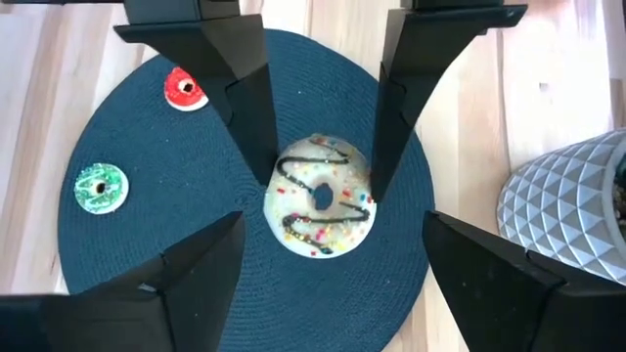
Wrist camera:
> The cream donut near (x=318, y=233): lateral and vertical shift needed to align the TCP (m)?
0.008 metres left / 0.009 metres down
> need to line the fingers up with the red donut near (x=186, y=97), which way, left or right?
Left
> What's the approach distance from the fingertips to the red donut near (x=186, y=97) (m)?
About 0.238 metres
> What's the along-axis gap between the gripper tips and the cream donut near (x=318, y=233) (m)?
About 0.012 metres
